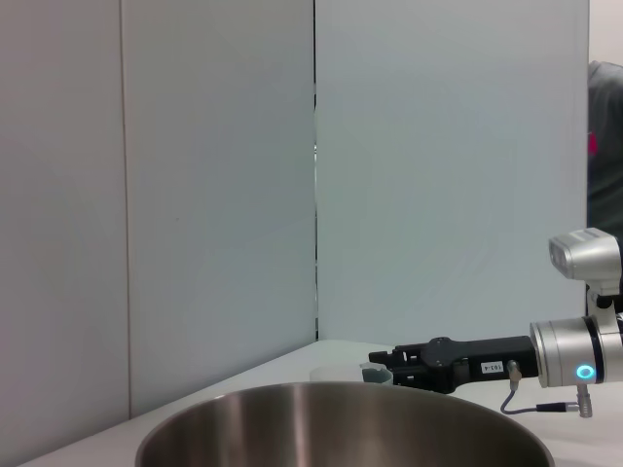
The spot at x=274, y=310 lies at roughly 869 mm from the camera.
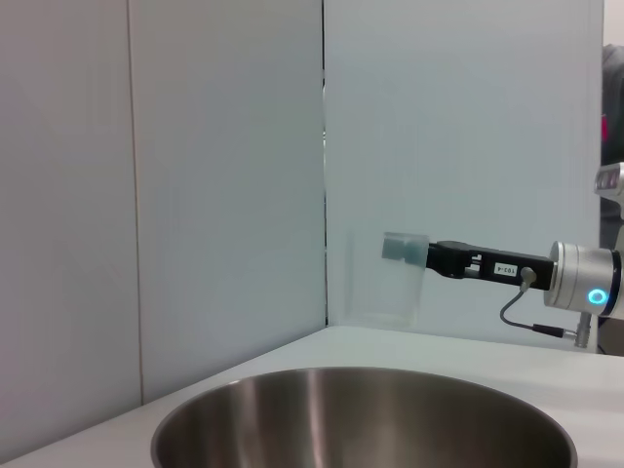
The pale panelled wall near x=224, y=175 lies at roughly 744 mm from the camera.
